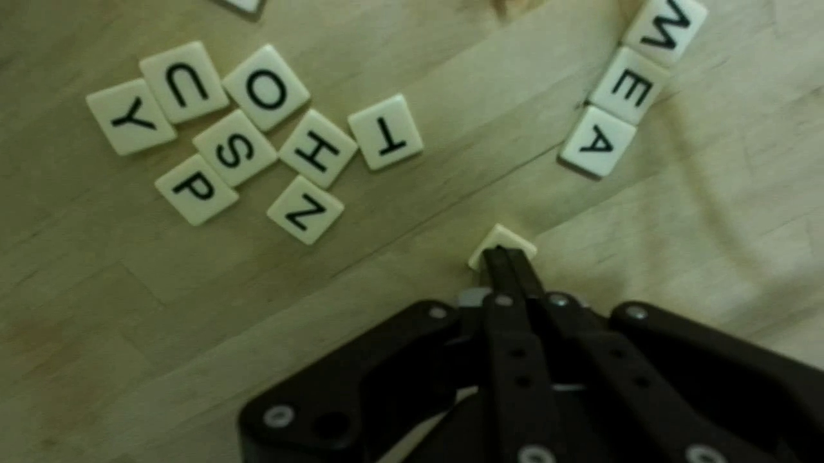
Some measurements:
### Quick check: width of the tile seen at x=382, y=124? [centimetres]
Somewhere near 1.9 centimetres.

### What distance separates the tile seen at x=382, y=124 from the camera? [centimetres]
About 14.6 centimetres from the camera.

